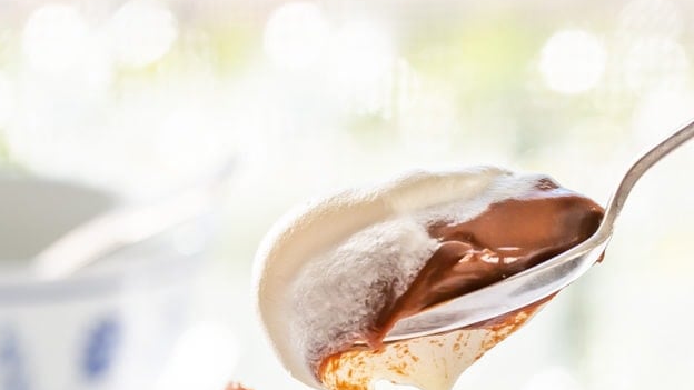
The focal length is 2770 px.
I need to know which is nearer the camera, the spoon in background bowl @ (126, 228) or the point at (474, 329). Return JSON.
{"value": "point at (474, 329)"}

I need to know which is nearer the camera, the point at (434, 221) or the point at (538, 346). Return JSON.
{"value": "point at (434, 221)"}

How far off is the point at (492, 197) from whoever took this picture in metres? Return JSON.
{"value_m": 0.413}

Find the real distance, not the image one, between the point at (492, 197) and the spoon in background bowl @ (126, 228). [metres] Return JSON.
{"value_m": 0.248}

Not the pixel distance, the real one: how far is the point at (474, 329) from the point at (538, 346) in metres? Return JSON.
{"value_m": 0.463}

